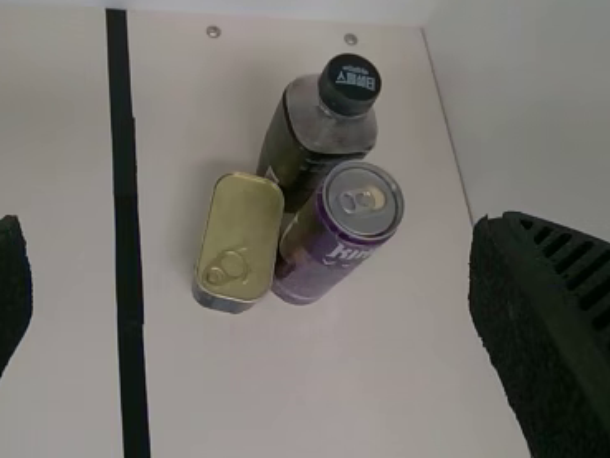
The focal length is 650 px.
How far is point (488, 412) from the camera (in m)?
0.533
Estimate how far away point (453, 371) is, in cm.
53.9
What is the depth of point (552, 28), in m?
0.506
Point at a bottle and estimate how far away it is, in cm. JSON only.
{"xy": [323, 126], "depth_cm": 44.7}
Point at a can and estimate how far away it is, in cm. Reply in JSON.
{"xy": [352, 212], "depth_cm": 40.1}
